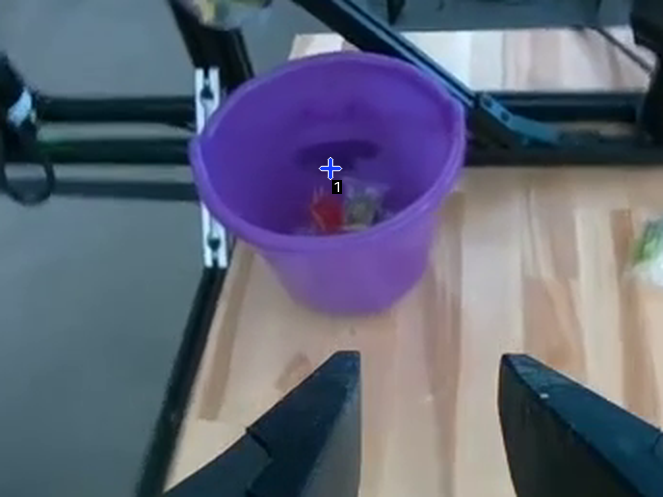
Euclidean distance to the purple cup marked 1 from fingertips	40 centimeters
